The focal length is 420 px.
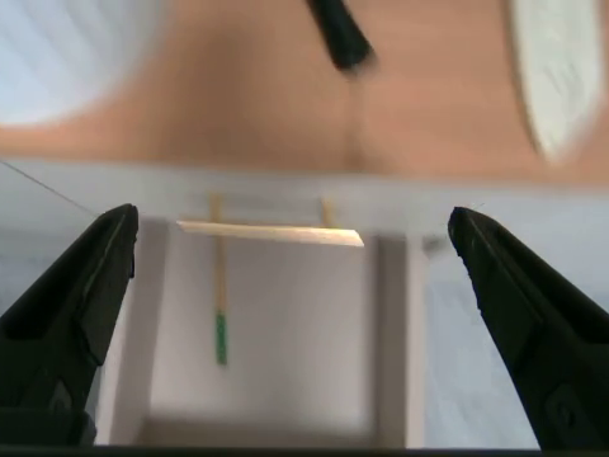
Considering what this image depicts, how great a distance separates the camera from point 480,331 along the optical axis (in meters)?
1.013

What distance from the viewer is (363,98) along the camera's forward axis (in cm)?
26.2

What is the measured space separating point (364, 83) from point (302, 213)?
0.165 metres

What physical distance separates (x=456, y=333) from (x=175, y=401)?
683 mm

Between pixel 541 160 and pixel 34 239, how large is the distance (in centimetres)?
69.9

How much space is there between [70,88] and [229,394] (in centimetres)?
49.4

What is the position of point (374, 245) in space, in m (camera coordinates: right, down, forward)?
(0.100, 0.025, 0.617)

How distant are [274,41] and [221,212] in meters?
0.176

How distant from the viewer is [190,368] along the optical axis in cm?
59.4

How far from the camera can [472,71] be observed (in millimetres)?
274

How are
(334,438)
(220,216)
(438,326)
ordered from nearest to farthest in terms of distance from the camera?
(220,216), (334,438), (438,326)

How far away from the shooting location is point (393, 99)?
26.4cm

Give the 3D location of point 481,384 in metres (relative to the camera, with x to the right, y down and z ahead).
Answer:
(0.408, 0.362, 1.006)

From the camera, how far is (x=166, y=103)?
25.0 cm

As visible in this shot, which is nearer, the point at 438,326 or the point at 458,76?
the point at 458,76

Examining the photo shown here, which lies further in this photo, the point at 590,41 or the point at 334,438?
the point at 334,438

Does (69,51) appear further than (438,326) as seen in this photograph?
No

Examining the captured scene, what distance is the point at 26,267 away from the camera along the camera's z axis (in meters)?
0.966

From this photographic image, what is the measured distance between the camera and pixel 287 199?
1.285 ft

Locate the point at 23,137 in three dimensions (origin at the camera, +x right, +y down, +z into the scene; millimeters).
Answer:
(-172, -56, 237)

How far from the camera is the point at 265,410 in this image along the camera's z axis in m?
0.591

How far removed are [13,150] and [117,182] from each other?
106 millimetres

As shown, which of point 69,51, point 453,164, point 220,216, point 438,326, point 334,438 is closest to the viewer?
point 69,51
